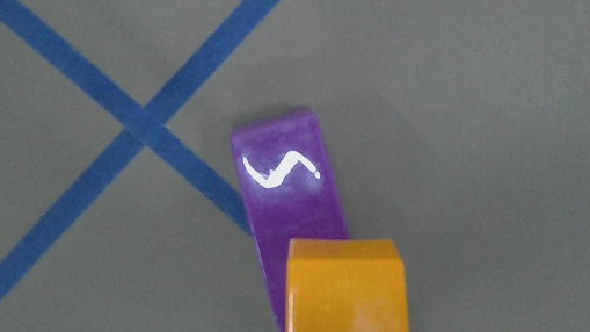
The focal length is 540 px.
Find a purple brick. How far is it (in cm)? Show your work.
Location: (286, 183)
Opposite edges: (252, 230), (341, 208)
Size in the image = sqrt((341 - 252)^2 + (230 - 208)^2) = 92 px
Actual size: about 3.1 cm
Distance from the camera = focal length * actual size / size in the image = 540 * 3.1 / 92 = 18.2 cm
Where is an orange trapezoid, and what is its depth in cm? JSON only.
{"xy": [347, 317], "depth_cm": 13.8}
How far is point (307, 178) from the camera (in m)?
0.18
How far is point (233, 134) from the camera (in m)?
0.18
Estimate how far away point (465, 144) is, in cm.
20.7
